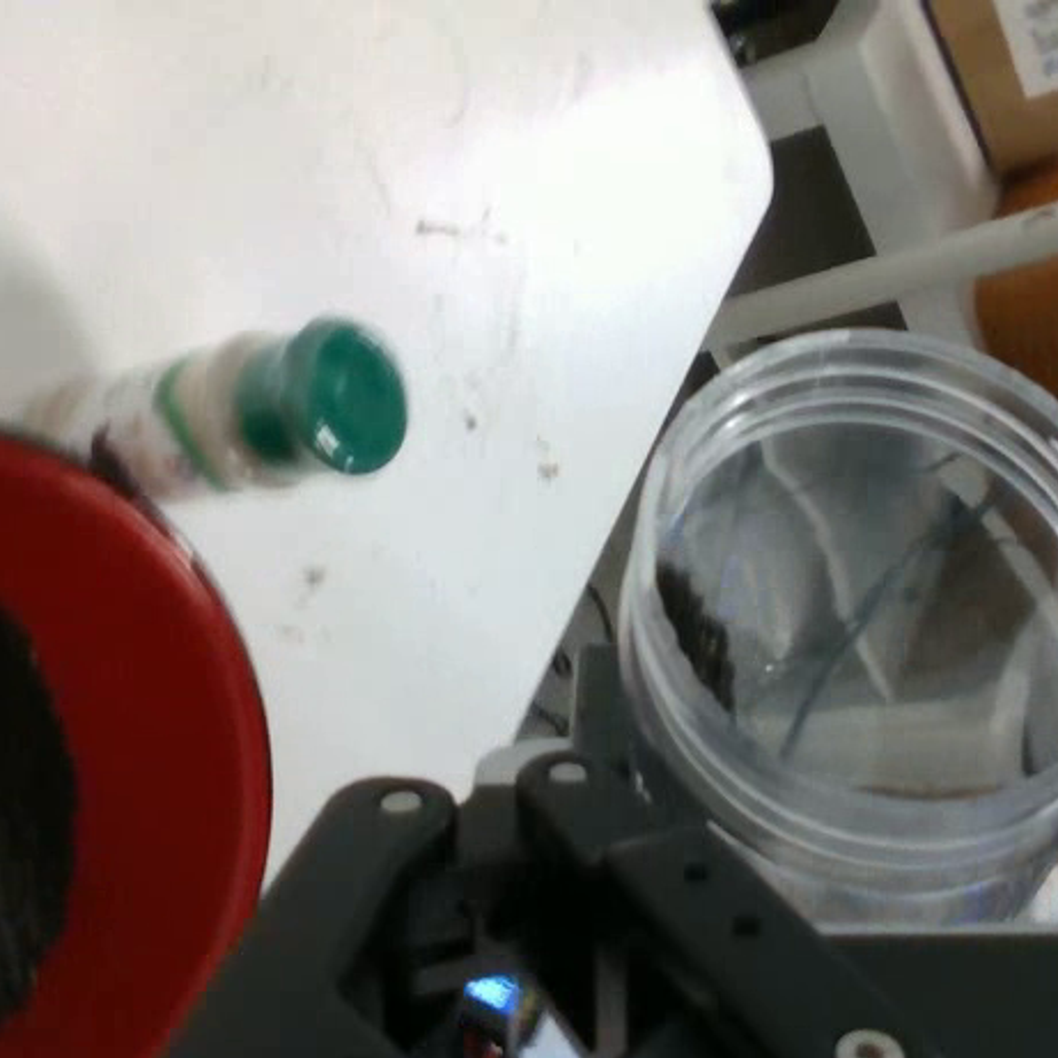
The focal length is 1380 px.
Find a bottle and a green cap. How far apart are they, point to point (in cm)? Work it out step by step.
Bottle: pixel (251, 411), depth ~ 31.6 cm
Green cap: pixel (322, 395), depth ~ 30.9 cm
Offset in the image plane ~ 1.8 cm
Depth offset = 31.6 - 30.9 = 0.7 cm
Straight-line distance = sqrt(offset in the image plane**2 + depth offset**2) = sqrt(1.8**2 + 0.7**2) = 1.9 cm
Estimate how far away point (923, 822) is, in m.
0.150
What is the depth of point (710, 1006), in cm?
10.3
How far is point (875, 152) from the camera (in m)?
1.121
